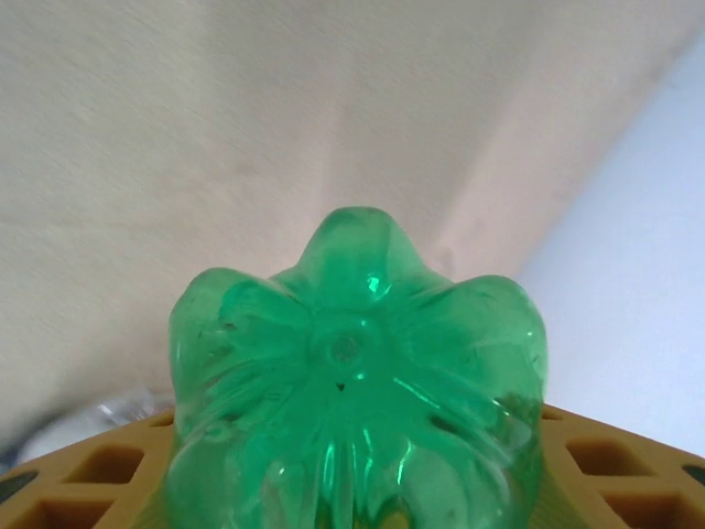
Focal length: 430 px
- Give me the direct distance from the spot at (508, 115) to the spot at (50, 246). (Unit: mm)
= 203
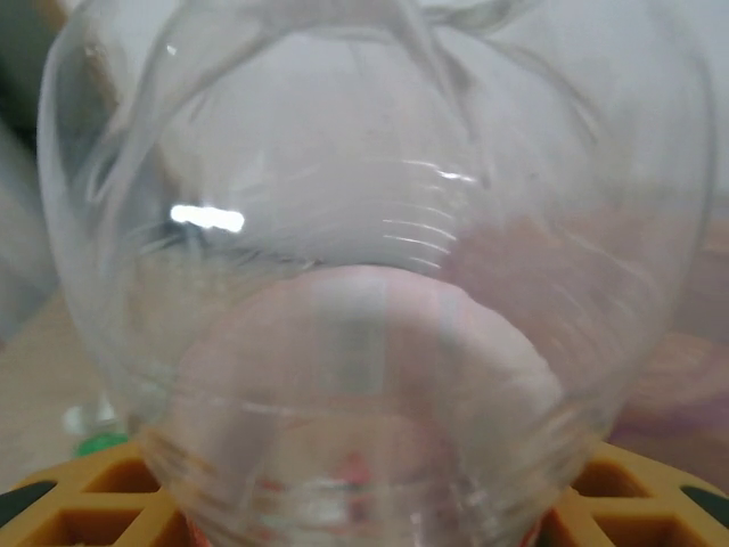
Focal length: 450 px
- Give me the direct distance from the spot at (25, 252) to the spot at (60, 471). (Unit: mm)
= 960
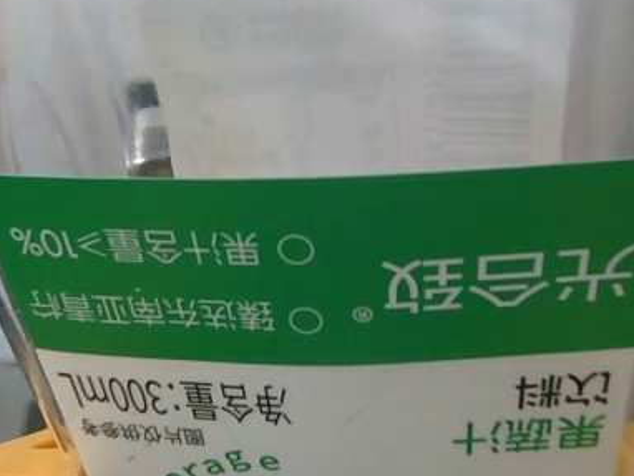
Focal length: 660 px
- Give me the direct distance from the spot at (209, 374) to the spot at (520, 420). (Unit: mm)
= 30
